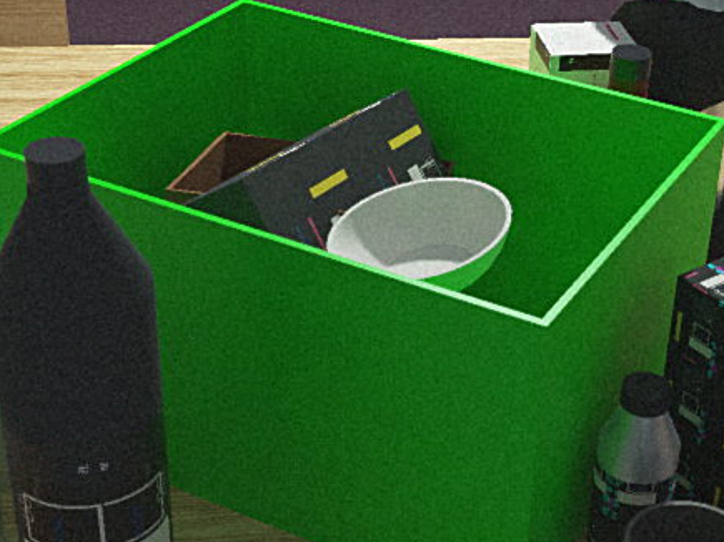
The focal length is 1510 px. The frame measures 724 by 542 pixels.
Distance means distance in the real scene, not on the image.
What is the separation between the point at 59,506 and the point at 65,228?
0.164m

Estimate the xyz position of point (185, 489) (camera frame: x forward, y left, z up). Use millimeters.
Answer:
(1022, 118, -147)

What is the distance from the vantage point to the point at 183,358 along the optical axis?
0.962 m

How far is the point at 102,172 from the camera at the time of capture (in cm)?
109.0

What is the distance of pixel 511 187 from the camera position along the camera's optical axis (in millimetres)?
1135

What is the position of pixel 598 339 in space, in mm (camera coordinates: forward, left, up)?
(894, -141, -41)

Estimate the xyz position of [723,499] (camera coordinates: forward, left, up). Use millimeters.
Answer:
(959, -233, -148)

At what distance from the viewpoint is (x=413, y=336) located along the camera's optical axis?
0.854 m

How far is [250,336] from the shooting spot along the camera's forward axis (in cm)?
92.2

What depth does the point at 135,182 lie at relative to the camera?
1.129 m

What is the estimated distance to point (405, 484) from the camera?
2.991ft

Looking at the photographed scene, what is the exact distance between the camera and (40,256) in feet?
2.530

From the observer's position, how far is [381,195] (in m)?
0.984
